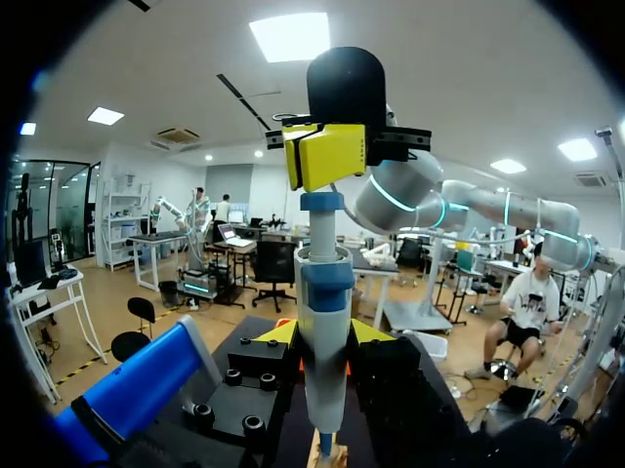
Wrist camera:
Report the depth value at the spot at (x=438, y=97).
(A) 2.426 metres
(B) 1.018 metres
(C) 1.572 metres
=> C
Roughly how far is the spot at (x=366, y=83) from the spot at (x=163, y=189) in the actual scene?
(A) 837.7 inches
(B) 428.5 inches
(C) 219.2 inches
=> C
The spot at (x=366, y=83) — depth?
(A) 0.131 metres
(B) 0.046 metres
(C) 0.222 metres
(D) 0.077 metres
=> A
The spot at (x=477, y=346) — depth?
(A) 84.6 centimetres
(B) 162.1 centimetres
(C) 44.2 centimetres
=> B
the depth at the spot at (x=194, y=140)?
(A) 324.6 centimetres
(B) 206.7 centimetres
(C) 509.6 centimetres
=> A
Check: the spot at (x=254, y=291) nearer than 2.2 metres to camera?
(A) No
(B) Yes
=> A
